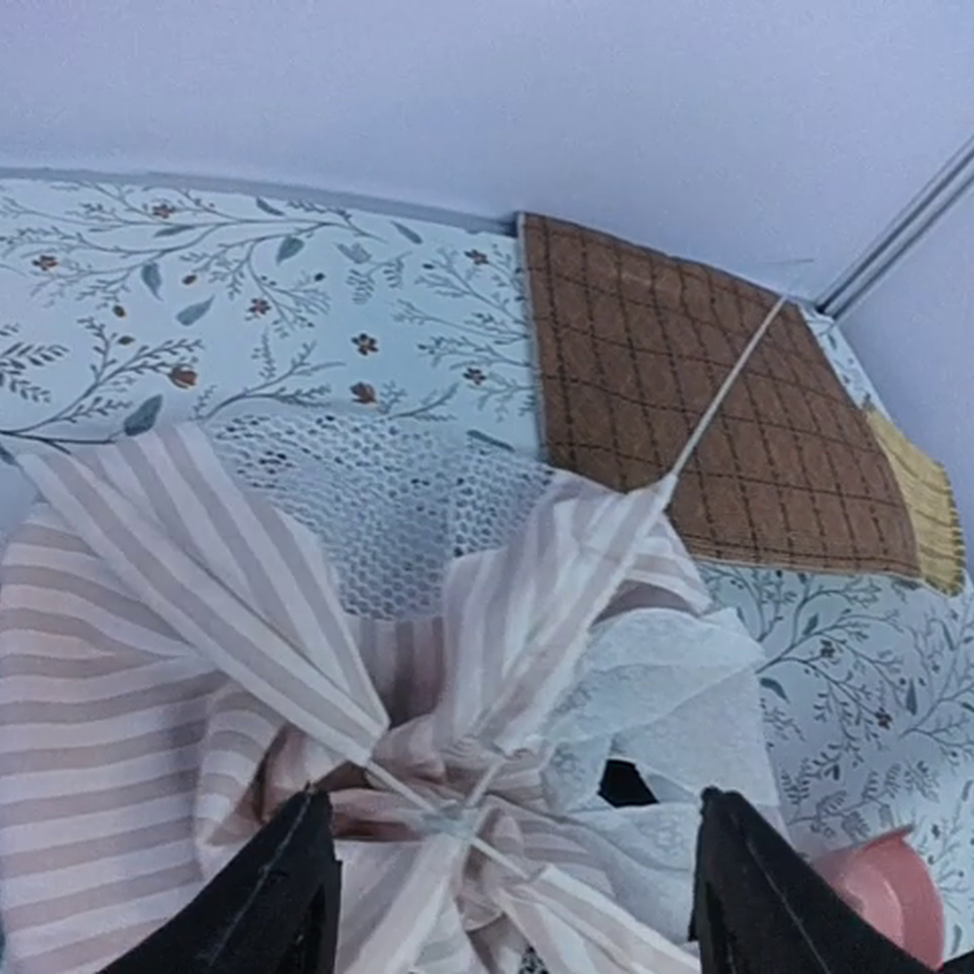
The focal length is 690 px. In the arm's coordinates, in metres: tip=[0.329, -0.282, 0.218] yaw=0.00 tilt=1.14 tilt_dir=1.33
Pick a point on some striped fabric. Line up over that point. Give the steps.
Striped fabric: at (185, 674)
Going straight down, the gripper lands at: (284, 871)
Error right in the picture ≈ -0.054 m
Error up in the picture ≈ 0.070 m
Picture right, in the arm's axes = (cos(yaw), sin(yaw)) = (cos(0.00), sin(0.00)) = (1.000, 0.000)
Picture up, in the arm's axes = (-sin(yaw), cos(yaw)) = (0.000, 1.000)
Move = error right × picture right + error up × picture up = -0.054 × (1.000, 0.000) + 0.070 × (0.000, 1.000) = (-0.054, 0.070) m
New position = tip + move = (0.329, -0.282) + (-0.054, 0.070) = (0.275, -0.212) m
Distance to move = √((-0.054)² + 0.070²) = 0.088 m
Lined up before moving (within 0.02 m)? 0.088 ≥ 0.02, so no
